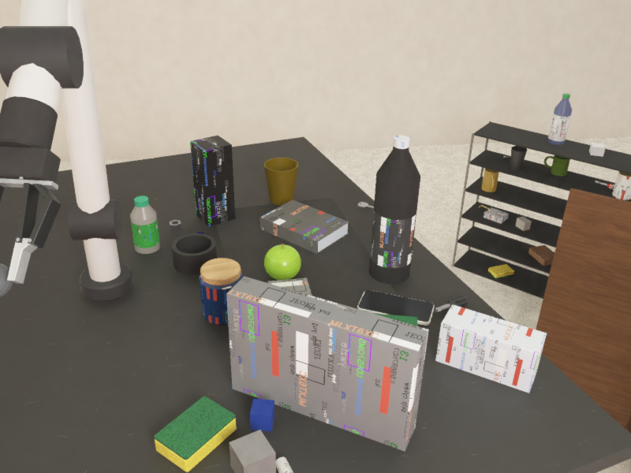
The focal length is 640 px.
Between the spot at pixel x=586, y=385 and the box at x=490, y=348, the more distant from the lens is the spot at pixel x=586, y=385.
Between the spot at pixel x=625, y=258 and the spot at pixel x=364, y=205, the more distant from the lens is the spot at pixel x=625, y=258.
Between the spot at pixel x=373, y=405 and the cup at x=281, y=180, the more distant from the lens is the cup at x=281, y=180.
Between the book at x=304, y=226 and the spot at pixel x=229, y=427, the more distant from the lens is the book at x=304, y=226.
Between the spot at pixel x=225, y=419 and the spot at pixel x=322, y=198, the more distant from the lens is the spot at pixel x=322, y=198.
